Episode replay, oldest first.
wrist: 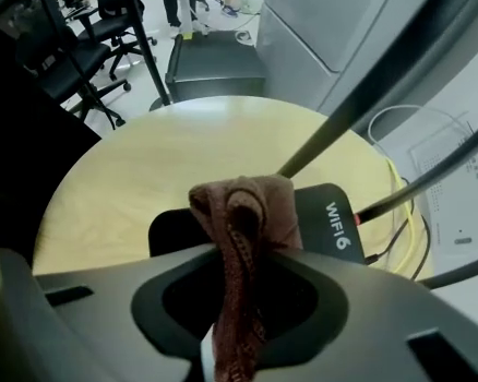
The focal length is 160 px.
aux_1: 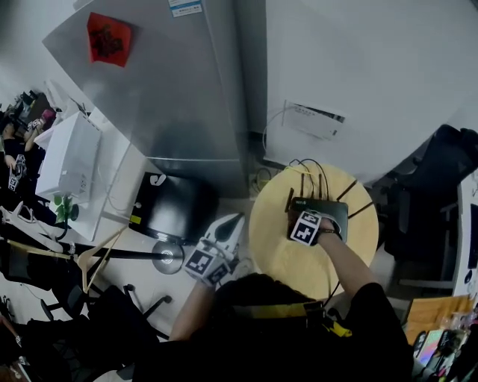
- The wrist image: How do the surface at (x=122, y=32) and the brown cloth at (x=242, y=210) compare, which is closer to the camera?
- the brown cloth at (x=242, y=210)
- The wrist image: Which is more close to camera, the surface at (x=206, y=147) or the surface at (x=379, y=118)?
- the surface at (x=206, y=147)
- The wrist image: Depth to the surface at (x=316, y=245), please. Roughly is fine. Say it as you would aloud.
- thirteen centimetres
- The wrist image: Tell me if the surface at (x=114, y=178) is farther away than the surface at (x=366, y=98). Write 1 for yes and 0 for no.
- 1
